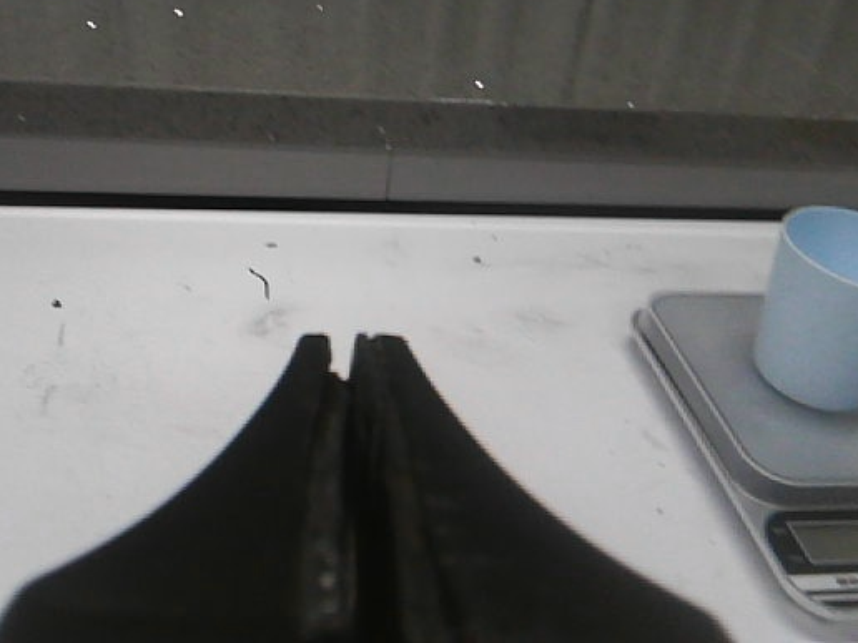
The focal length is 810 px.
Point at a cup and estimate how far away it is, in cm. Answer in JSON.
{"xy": [823, 306], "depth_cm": 38.8}
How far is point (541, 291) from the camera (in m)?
0.56
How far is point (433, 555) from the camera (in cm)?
6.7
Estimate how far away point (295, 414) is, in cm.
9.6
